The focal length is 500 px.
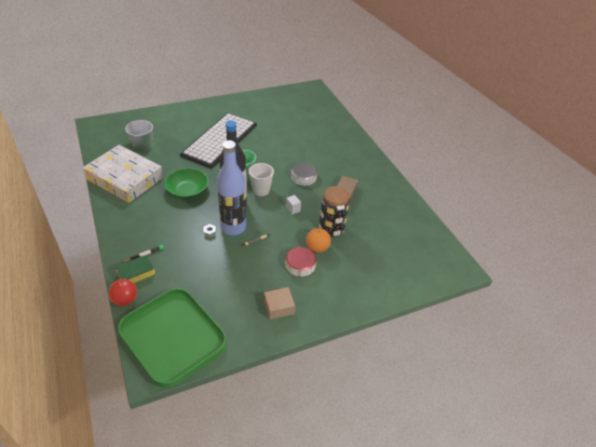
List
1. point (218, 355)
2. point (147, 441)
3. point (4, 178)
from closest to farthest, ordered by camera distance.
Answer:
point (218, 355) → point (4, 178) → point (147, 441)

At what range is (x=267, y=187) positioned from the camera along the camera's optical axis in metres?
1.584

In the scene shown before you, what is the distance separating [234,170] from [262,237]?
0.770 ft

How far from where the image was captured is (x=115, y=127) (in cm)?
182.0

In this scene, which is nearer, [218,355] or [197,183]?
[218,355]

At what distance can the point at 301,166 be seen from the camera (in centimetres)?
166.7

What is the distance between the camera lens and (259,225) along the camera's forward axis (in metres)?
1.509

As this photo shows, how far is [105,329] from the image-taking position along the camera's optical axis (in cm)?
220.4

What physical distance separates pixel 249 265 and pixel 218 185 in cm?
23.8

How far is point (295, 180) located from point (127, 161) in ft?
1.799

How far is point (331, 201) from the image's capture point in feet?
4.583

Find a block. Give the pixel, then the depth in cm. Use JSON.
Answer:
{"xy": [293, 204], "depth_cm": 152.4}

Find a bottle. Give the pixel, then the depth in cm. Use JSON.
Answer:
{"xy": [231, 194], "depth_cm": 136.1}

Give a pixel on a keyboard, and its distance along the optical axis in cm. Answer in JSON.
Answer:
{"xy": [214, 141], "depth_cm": 176.8}

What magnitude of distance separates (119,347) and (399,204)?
0.934 meters

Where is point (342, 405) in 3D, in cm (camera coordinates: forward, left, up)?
(201.9, -17.9, -73.7)

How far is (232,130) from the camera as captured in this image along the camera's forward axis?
1356mm

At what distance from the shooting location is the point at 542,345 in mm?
2276

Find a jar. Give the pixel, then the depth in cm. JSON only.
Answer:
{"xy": [334, 210], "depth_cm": 141.1}

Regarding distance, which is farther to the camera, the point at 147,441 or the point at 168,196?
the point at 147,441

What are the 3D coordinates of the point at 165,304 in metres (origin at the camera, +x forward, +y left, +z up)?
(1.285, 0.342, -0.210)
